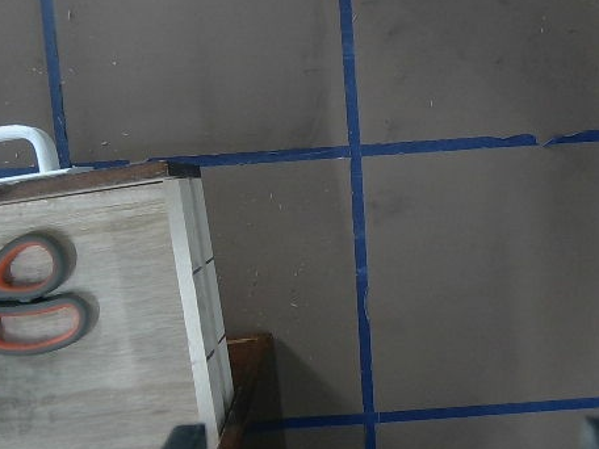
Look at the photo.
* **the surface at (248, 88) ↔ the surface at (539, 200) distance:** 26 cm
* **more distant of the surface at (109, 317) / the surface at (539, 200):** the surface at (539, 200)
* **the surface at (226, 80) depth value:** 51 cm
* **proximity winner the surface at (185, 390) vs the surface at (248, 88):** the surface at (185, 390)
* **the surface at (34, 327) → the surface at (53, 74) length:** 22 cm
